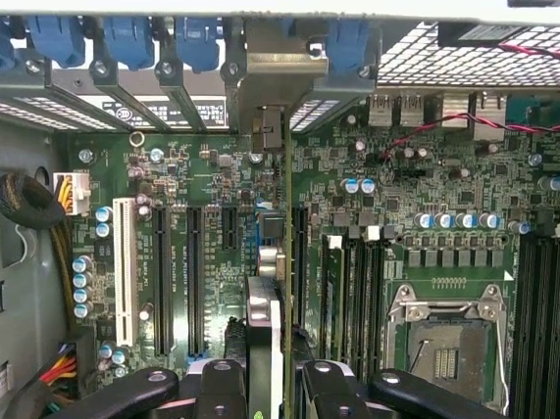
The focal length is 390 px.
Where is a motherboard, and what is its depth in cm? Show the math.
Location: (408, 229)
Endpoints: (73, 229), (518, 259)
Size in the image = sqrt((518 - 73)**2 + (259 - 229)**2) = 446 px
True size ~ 27.4 cm
Distance = focal length * true size / size in the image = 390 * 27.4 / 446 = 24.0 cm
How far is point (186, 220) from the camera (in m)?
0.23
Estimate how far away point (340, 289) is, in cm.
20.6
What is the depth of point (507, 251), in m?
0.24
